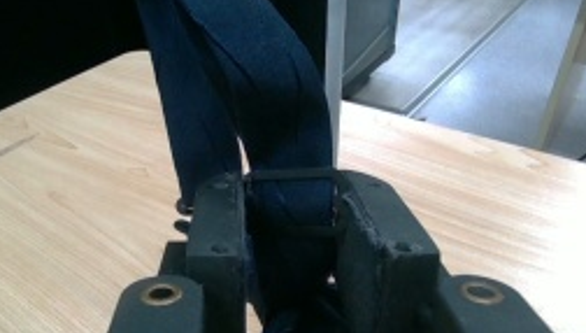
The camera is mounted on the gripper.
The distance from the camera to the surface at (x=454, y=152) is 411mm.
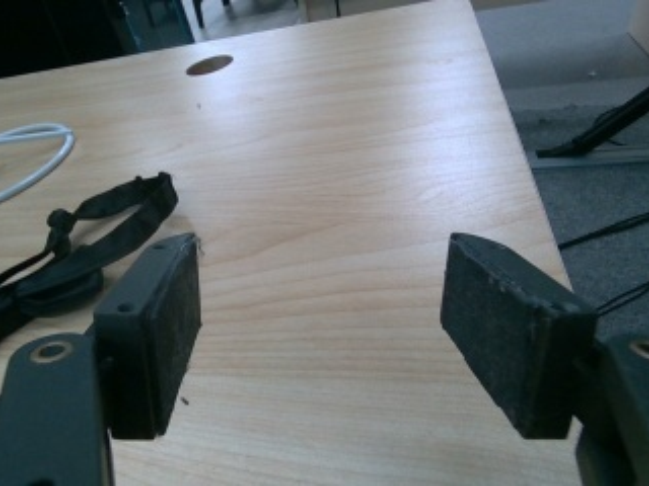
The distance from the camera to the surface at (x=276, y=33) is 468mm.
